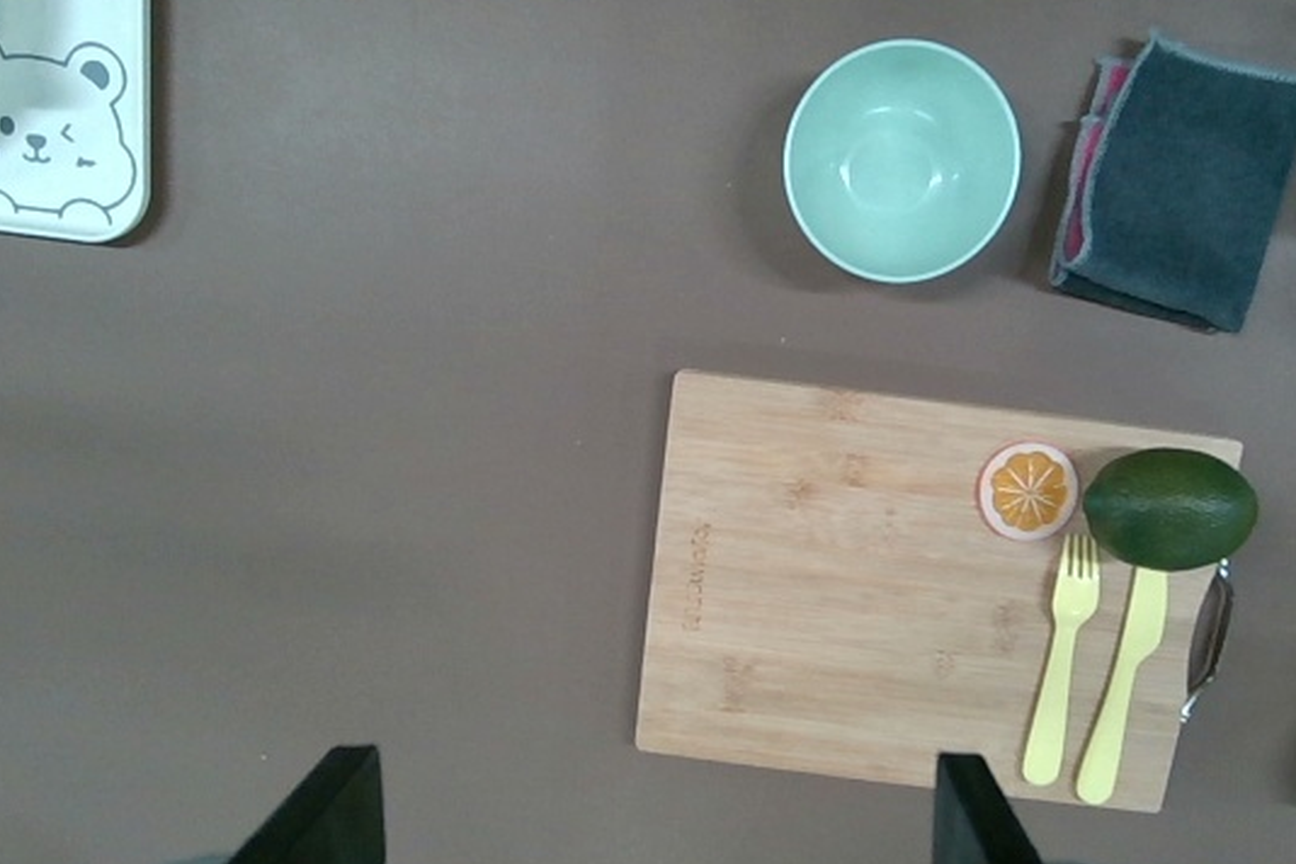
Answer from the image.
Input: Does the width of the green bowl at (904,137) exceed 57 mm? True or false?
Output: true
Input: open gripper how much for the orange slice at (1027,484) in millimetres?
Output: 58 mm
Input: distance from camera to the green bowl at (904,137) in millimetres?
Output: 510 mm
